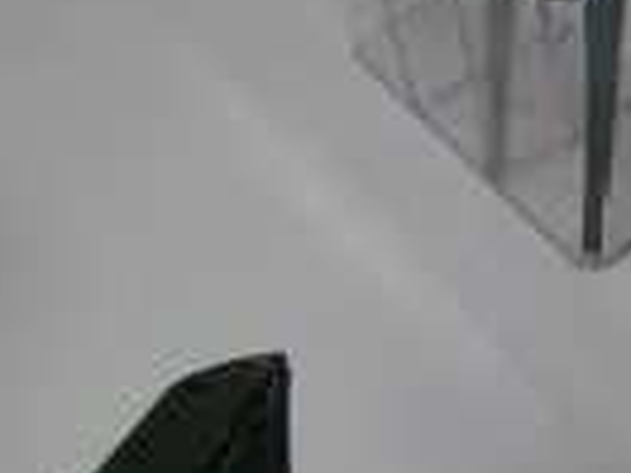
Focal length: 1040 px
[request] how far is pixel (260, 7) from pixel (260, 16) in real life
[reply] ~0.006 metres
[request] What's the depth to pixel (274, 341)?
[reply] ~0.280 metres
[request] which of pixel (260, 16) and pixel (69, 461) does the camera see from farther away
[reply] pixel (260, 16)
